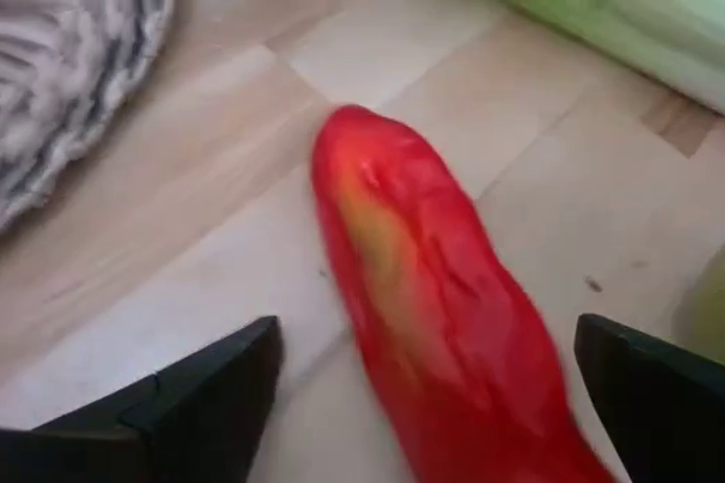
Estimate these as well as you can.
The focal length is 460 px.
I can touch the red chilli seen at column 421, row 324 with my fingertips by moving 0.3 cm left, 1.3 cm up and 1.9 cm back.
